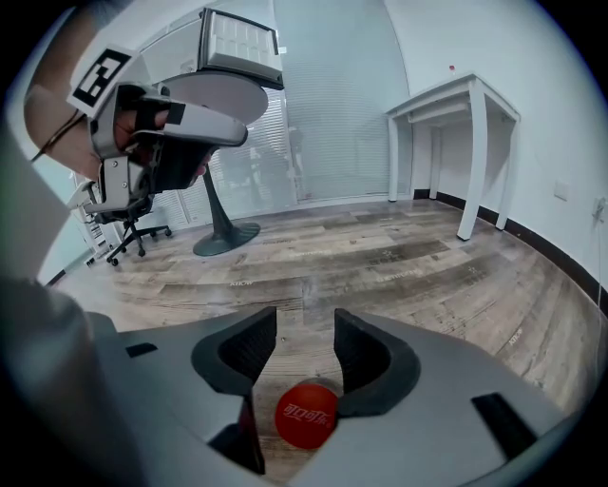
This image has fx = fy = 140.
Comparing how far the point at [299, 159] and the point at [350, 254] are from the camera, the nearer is the point at [350, 254].
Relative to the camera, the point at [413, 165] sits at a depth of 40.2 in.
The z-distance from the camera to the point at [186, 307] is 14.1 in.
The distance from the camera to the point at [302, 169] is 41.6 in.
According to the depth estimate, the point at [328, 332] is 11.0 in from the camera.
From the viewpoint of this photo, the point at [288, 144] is 37.7 in away.
